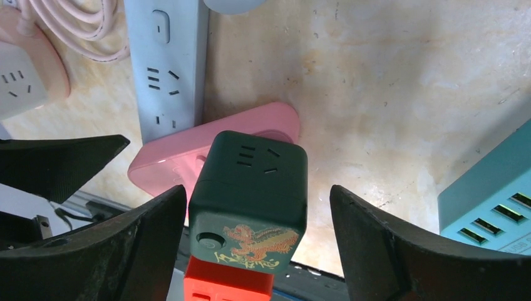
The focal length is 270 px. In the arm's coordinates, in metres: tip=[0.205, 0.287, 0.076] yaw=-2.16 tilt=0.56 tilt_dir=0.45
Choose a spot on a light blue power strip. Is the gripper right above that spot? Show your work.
Light blue power strip: pixel (485, 200)
Spot straight below the gripper: (258, 189)
Gap right in the image ≈ 0.105 m
Gap up in the image ≈ 0.010 m, after correcting for the viewing angle (in raw pixels, the point is below the landing spot)
Image right, in the arm's axes = (cos(yaw), sin(yaw)) = (cos(-2.16), sin(-2.16)) = (-0.556, -0.831)
Image up, in the arm's axes = (-sin(yaw), cos(yaw)) = (0.831, -0.556)
Move = gap right * image right + gap up * image up = 0.105 * (-0.556, -0.831) + 0.010 * (0.831, -0.556) = (-0.050, -0.093) m
New position = tip + move = (0.205, 0.287) + (-0.050, -0.093) = (0.155, 0.194) m
Length of the move = sqrt((-0.050)^2 + (-0.093)^2) = 0.106 m
Lined up (within 0.02 m)? 0.106 >= 0.02, so no
